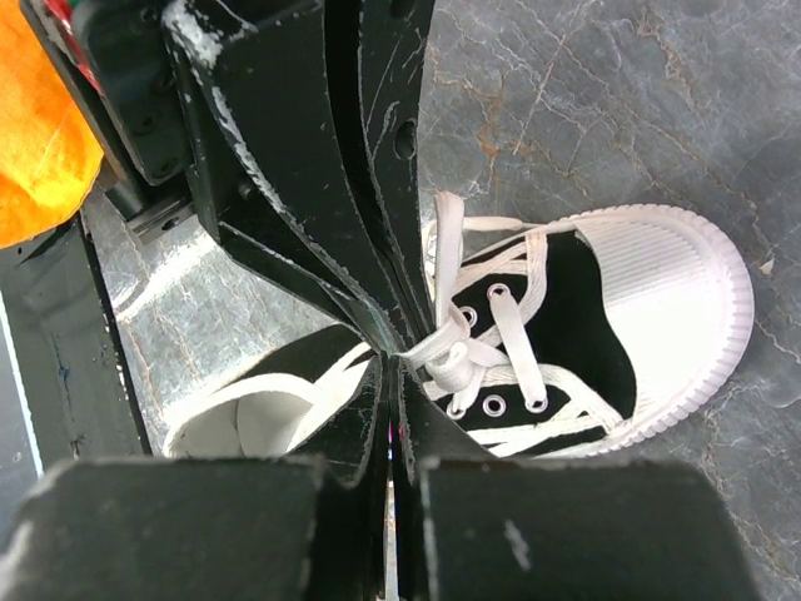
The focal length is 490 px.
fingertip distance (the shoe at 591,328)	84 mm
